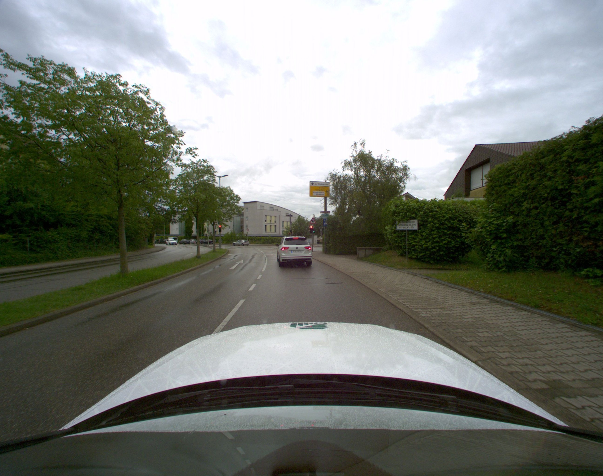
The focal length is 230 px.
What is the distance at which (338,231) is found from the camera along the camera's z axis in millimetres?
19887

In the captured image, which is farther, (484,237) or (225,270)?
(225,270)

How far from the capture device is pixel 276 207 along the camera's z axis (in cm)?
7441

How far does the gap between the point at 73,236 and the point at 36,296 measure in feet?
54.9

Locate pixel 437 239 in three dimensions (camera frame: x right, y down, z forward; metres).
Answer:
(5.70, 0.12, 9.76)

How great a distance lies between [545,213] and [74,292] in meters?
12.0

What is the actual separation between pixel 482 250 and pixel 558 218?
87.1 inches

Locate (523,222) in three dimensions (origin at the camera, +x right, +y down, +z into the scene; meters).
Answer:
(5.58, -0.36, 5.77)

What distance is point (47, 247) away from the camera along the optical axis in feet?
51.5

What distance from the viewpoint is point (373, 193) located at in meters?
18.9

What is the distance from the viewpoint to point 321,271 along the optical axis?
33.9 ft

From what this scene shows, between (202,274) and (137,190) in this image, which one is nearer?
(137,190)

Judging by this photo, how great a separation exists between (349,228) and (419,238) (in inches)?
338

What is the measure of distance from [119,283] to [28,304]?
2164 mm

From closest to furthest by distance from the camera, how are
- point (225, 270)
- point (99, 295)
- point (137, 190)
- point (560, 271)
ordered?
point (560, 271) → point (99, 295) → point (137, 190) → point (225, 270)

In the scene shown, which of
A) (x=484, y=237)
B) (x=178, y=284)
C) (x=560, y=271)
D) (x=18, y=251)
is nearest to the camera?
(x=560, y=271)

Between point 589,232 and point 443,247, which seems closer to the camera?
point 589,232

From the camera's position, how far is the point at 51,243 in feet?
52.5

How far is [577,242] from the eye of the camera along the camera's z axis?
4.63 meters

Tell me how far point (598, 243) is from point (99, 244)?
103 feet

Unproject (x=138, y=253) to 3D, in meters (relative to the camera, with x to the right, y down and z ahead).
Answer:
(-19.35, 1.94, 26.16)

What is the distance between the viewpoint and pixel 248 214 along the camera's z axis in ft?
230

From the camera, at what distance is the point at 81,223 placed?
63.6 ft
